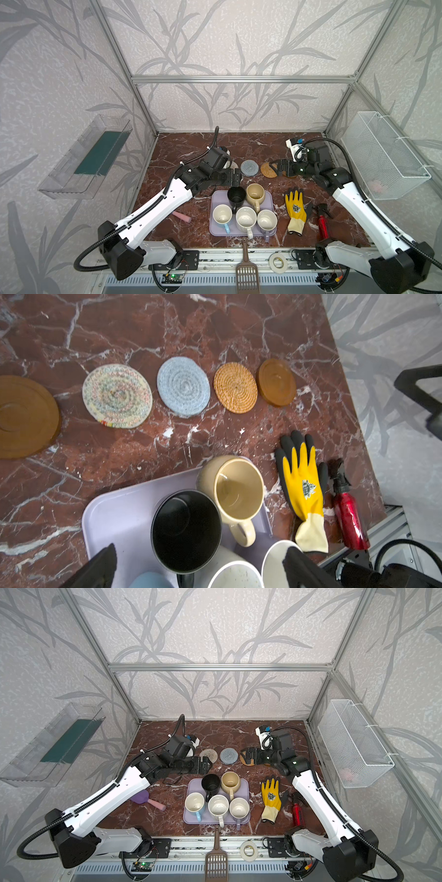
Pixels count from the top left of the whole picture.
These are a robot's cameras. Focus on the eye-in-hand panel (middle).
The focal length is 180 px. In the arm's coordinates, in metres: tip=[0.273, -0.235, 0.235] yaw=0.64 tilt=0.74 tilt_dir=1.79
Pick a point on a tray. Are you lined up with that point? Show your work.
Tray: at (115, 517)
Going straight down, the gripper lands at: (151, 514)
Offset right in the picture ≈ -0.053 m
Offset up in the picture ≈ -0.001 m
Picture right, in the arm's axes = (cos(yaw), sin(yaw)) = (cos(0.64), sin(0.64)) = (0.802, 0.597)
Picture up, in the arm's axes = (-sin(yaw), cos(yaw)) = (-0.597, 0.802)
Move = offset right × picture right + offset up × picture up = -0.053 × (0.802, 0.597) + (-0.001) × (-0.597, 0.802) = (-0.042, -0.032) m
Target = tip + move = (0.273, -0.235) + (-0.042, -0.032) = (0.231, -0.267) m
Length of the move = √((-0.042)² + (-0.032)²) = 0.053 m
Lined up (within 0.02 m)? 0.053 ≥ 0.02, so no
